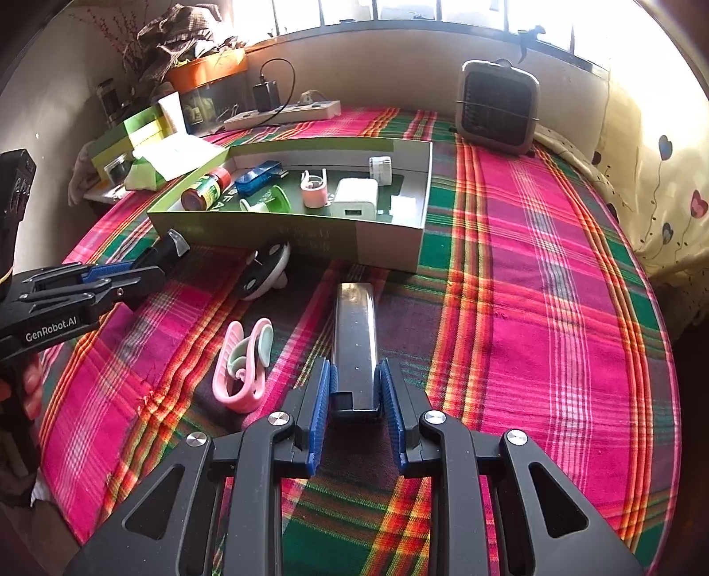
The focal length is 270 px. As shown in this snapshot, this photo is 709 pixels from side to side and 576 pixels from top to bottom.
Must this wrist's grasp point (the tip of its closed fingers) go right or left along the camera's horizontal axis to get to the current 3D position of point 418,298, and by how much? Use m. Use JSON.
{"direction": "right", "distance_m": 0.037}

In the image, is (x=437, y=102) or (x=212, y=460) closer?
(x=212, y=460)

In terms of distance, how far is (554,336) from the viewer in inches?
5.12

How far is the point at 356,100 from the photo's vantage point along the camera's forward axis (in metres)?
0.521

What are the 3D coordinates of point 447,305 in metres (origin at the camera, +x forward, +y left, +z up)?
(0.152, -0.055, -0.004)

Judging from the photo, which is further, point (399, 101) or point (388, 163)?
point (399, 101)

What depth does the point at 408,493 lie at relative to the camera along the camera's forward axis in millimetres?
92

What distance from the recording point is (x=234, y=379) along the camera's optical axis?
12.5 centimetres

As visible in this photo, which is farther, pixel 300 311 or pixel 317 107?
pixel 317 107

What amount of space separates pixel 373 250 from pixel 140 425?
180 mm

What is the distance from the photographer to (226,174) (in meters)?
0.249

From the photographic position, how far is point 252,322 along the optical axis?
0.507ft

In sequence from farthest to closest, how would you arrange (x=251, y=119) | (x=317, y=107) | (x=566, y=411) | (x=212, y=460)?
(x=251, y=119)
(x=317, y=107)
(x=566, y=411)
(x=212, y=460)

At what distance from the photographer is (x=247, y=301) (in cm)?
16.5

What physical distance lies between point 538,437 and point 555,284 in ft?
0.359

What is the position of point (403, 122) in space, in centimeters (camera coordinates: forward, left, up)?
(39.2, -8.6, 29.8)

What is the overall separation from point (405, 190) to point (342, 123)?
0.274 metres

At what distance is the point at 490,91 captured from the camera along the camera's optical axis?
251 mm

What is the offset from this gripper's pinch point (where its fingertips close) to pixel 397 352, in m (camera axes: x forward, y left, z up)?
(0.007, -0.022, 0.008)

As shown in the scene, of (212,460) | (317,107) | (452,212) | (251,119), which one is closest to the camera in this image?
(212,460)

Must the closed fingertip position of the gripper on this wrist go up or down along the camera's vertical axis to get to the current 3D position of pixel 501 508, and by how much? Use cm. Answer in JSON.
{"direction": "down", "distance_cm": 2.2}

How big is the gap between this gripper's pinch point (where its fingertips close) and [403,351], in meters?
0.027

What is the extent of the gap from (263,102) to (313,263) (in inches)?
19.30

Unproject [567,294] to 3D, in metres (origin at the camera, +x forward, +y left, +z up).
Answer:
(0.148, -0.151, 0.002)

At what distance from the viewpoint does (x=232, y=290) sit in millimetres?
172

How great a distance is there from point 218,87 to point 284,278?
27.92 inches

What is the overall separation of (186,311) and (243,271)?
0.170ft
